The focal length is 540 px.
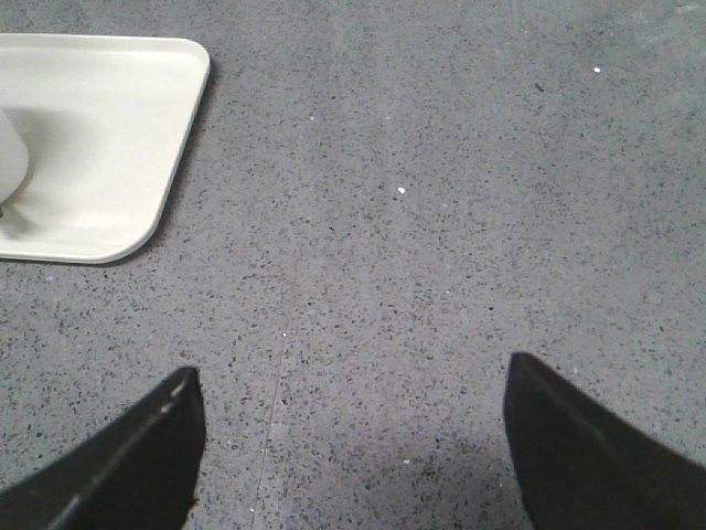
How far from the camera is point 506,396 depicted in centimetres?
11.5

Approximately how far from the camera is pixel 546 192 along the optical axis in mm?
364

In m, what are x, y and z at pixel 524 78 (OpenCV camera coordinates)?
(0.133, -0.138, 0.432)

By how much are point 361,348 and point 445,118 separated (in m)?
0.20

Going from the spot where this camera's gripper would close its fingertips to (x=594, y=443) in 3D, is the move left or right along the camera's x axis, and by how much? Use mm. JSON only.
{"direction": "right", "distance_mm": 34}

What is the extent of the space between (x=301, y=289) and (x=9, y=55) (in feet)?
1.18

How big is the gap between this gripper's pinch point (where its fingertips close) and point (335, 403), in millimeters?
178

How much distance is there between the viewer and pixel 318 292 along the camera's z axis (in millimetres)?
328

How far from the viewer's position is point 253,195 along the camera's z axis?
0.37m

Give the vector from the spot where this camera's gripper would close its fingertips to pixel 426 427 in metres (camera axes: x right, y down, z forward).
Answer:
(0.035, 0.058, 0.162)

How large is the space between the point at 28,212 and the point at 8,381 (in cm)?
12.3

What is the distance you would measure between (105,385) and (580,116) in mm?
367

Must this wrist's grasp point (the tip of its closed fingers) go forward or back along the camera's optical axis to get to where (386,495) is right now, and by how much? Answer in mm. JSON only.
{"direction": "forward", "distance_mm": 145}

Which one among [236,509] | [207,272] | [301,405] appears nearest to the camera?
[236,509]

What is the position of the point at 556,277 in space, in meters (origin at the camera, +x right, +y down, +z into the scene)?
(0.120, 0.015, 0.327)

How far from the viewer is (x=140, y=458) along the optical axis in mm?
84

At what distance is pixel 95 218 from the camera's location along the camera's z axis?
1.199 feet

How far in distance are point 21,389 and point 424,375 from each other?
0.728 ft

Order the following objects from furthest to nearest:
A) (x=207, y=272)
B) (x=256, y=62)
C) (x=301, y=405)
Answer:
(x=256, y=62) > (x=207, y=272) > (x=301, y=405)

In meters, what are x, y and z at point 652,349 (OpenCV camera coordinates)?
(0.162, 0.053, 0.299)

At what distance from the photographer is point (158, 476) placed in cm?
9.0

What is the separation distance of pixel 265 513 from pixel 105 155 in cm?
27.9

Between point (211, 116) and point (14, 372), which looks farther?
point (211, 116)

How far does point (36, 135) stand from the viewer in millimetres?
414

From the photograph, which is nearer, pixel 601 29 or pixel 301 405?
pixel 301 405

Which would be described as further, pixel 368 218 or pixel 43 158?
pixel 43 158

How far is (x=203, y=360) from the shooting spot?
12.03 inches
